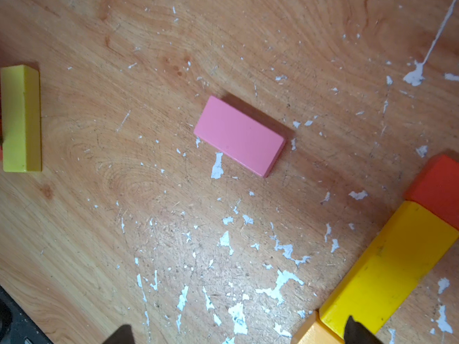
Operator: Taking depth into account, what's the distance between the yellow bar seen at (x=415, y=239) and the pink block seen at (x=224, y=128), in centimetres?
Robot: 13.5 centimetres
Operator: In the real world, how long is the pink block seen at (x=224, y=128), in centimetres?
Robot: 6.1 centimetres
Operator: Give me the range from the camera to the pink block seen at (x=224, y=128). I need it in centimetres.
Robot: 16.5 centimetres
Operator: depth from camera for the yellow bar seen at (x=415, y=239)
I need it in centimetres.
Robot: 14.0 centimetres
